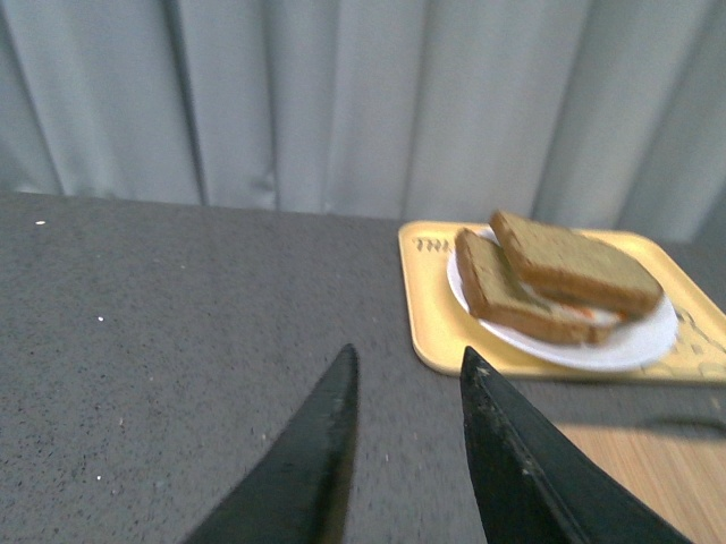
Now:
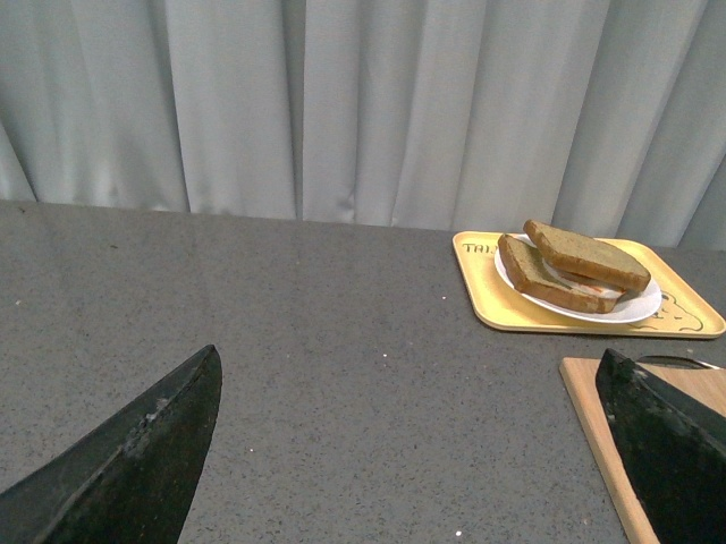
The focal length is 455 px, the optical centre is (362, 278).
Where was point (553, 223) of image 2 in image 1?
[533, 212]
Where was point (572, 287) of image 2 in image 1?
[552, 309]
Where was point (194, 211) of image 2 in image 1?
[68, 192]
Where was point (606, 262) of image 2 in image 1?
[601, 273]
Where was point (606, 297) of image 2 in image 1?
[599, 325]
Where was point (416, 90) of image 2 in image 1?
[343, 26]
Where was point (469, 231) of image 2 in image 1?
[422, 221]
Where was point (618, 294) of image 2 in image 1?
[617, 319]
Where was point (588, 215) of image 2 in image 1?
[578, 203]
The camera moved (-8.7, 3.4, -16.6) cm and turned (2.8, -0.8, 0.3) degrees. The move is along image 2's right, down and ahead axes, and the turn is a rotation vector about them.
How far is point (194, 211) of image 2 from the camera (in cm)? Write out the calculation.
In image 1: (68, 192)
Lens distortion: small
Corrected for the turn = (68, 192) rotated by (-2.8, 0.8, -0.3) degrees = (79, 217)
Disparity in x = 79 - 194 = -115 px
Pixels from centre = 79 - 362 = -283 px
Depth = (focal length * move right - pixels from centre * move ahead) / disparity = (455 * (-8.7) - (-283) * (-16.6)) / (-115) = (-3958.5 - 4697.8) / (-115) = -8656.3 / (-115) = 75.3 cm
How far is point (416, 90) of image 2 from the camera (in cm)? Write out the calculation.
In image 1: (343, 26)
Lens distortion: small
Corrected for the turn = (343, 26) rotated by (-2.8, 0.8, -0.3) degrees = (349, 55)
Disparity in x = 349 - 416 = -67 px
Pixels from centre = 349 - 362 = -13 px
Depth = (focal length * move right - pixels from centre * move ahead) / disparity = (455 * (-8.7) - (-13) * (-16.6)) / (-67) = (-3958.5 - 215.8) / (-67) = -4174.3 / (-67) = 62.3 cm
